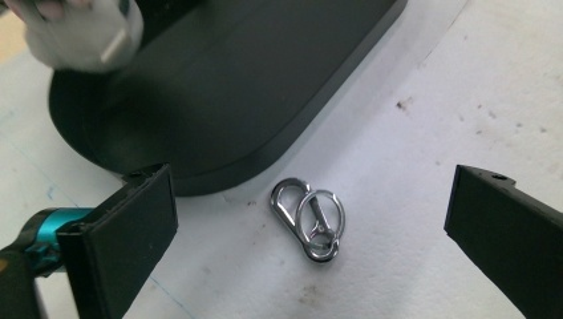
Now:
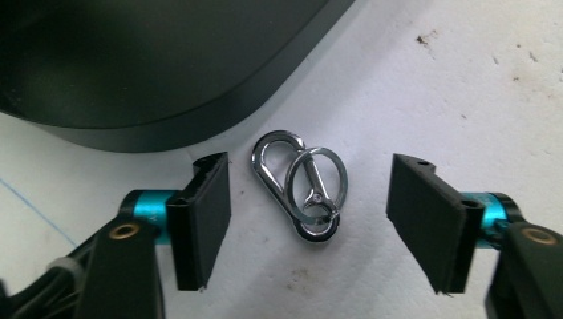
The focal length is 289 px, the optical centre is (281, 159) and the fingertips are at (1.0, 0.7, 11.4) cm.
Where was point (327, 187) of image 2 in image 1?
[329, 220]
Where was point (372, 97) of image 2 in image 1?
[363, 150]
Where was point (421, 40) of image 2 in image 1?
[400, 105]
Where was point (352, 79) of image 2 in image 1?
[347, 137]
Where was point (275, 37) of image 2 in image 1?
[288, 108]
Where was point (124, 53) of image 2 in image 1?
[177, 123]
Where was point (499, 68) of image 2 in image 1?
[465, 124]
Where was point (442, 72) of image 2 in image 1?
[418, 129]
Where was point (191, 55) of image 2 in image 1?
[226, 123]
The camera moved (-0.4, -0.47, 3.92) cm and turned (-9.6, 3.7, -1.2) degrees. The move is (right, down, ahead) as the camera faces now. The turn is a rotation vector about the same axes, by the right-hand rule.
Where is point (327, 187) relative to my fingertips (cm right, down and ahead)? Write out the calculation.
In image 1: (329, 220)
Lens distortion: small
Corrected for the turn = (329, 220) rotated by (9.6, -3.7, 1.2) degrees = (308, 171)
Shift in x = 308 - 327 = -19 px
Pixels from centre = 308 - 281 = 27 px
Depth = (focal length * move right - pixels from centre * move ahead) / shift = (289 * (-0.4) - 27 * 3.92) / (-19) = (-115.6 - 105.84) / (-19) = -221.44 / (-19) = 11.7 cm
Right of the camera = (x - centre x) * depth / focal length = (327 - 281) * 11.7 / 289 = 1.9 cm
Down from the camera = (y - centre y) * depth / focal length = (187 - 159) * 11.7 / 289 = 1.1 cm
Offset = (right, down, depth) - fingertips = (1.9, 1.1, 11.7) - (1.0, 0.7, 11.4) = (0.9, 0.4, 0.3) cm
Would the fingertips close on that exact spot? yes
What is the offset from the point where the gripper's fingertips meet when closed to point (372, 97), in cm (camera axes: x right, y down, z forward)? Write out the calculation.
In image 1: (363, 150)
Lens distortion: small
Corrected for the turn = (363, 150) rotated by (9.6, -3.7, 1.2) degrees = (345, 103)
Shift in x = 345 - 372 = -27 px
Pixels from centre = 345 - 281 = 64 px
Depth = (focal length * move right - pixels from centre * move ahead) / shift = (289 * (-0.4) - 64 * 3.92) / (-27) = (-115.6 - 250.88) / (-27) = -366.48 / (-27) = 13.6 cm
Right of the camera = (x - centre x) * depth / focal length = (372 - 281) * 13.6 / 289 = 4.3 cm
Down from the camera = (y - centre y) * depth / focal length = (97 - 159) * 13.6 / 289 = -2.9 cm
Offset = (right, down, depth) - fingertips = (4.3, -2.9, 13.6) - (1.0, 0.7, 11.4) = (3.3, -3.6, 2.2) cm
Would the fingertips close on that exact spot? no
